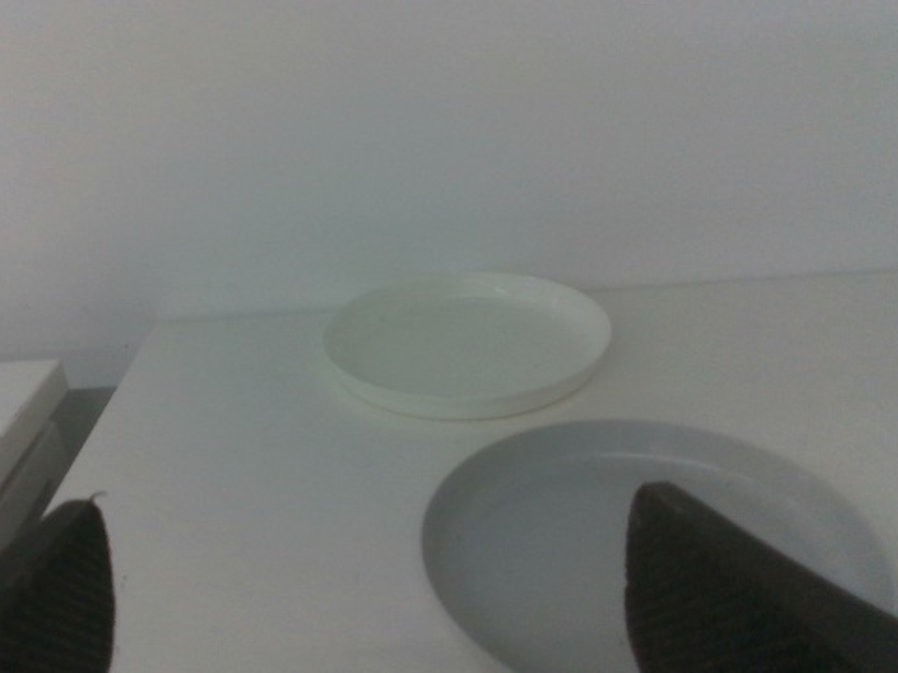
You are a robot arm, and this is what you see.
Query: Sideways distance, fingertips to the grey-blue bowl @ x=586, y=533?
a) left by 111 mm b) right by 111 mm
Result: b
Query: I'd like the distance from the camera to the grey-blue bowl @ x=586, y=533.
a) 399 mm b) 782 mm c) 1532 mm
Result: a
